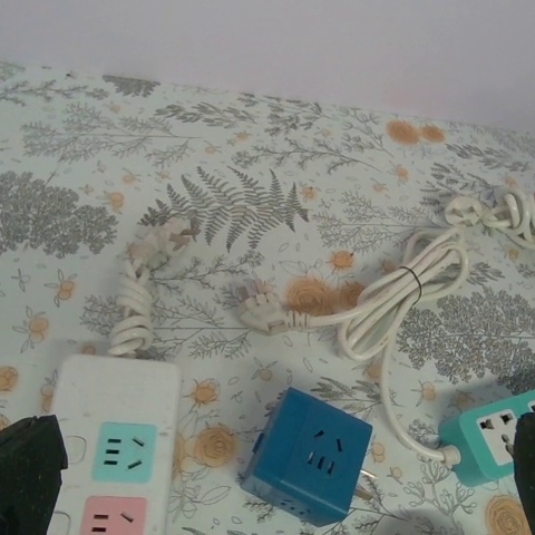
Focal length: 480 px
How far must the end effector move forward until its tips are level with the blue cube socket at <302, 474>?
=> roughly 129mm
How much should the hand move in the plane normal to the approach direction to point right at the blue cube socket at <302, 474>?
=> right 12mm / down 154mm
